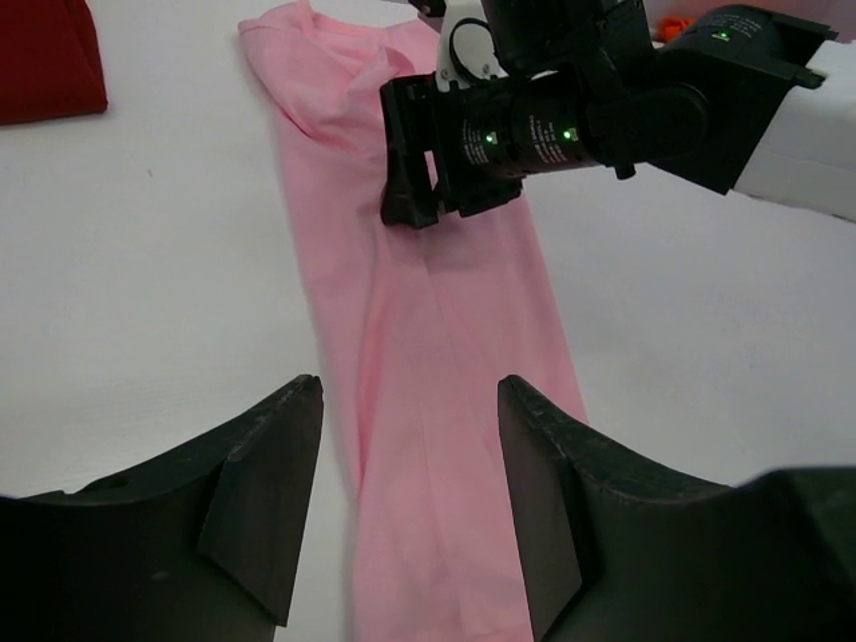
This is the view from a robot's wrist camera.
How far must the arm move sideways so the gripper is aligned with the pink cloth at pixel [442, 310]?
Close to 1.5 cm right.
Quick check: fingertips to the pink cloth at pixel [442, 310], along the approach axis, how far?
Roughly 19.5 cm ahead of the tips.
